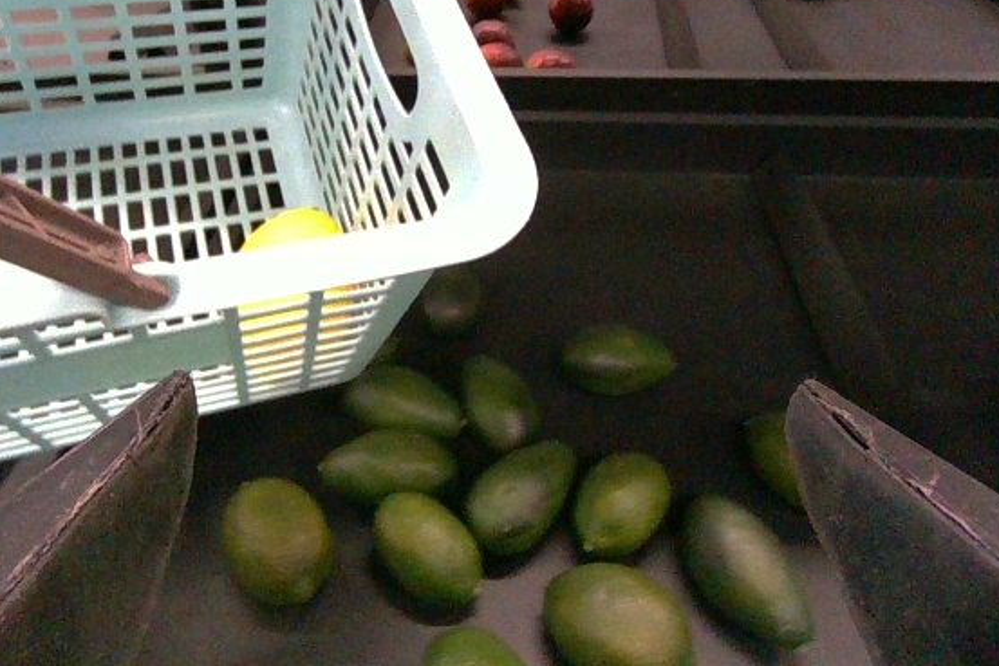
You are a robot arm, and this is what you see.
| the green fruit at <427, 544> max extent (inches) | 3 |
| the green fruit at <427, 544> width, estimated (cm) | 5 |
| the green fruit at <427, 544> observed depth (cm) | 40 |
